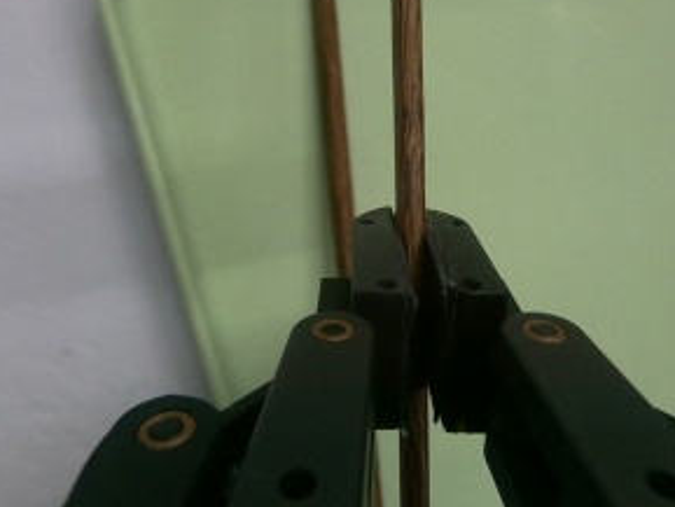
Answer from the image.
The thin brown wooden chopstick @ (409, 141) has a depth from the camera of 9.7 centimeters.
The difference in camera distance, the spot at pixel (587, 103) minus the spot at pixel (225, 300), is 8.2 centimeters.
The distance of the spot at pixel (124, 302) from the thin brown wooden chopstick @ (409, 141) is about 7.9 centimeters.
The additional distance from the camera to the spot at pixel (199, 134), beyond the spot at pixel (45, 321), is 2.0 centimeters.
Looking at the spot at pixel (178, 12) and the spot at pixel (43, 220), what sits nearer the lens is the spot at pixel (43, 220).
